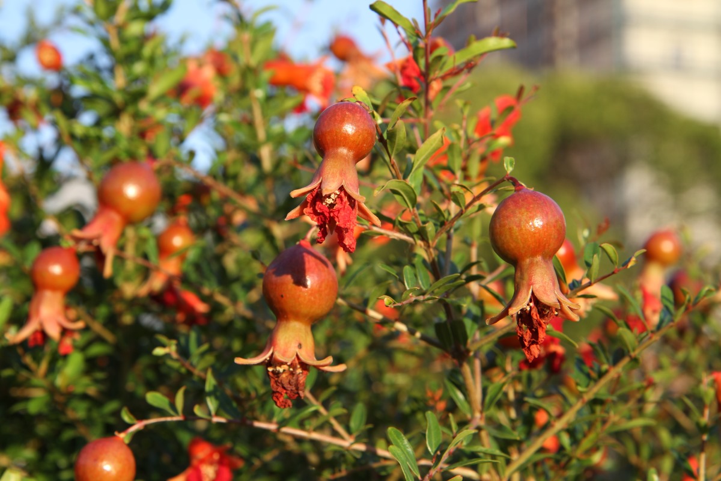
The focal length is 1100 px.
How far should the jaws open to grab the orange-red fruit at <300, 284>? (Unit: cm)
It's about 2.6cm across.
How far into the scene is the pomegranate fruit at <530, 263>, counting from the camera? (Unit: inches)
Approximately 13.8in.
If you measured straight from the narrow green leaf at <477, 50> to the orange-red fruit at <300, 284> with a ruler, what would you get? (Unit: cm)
It's about 11.3cm.
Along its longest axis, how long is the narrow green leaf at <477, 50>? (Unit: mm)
I'd say 28mm.
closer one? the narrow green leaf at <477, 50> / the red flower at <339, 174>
The red flower.
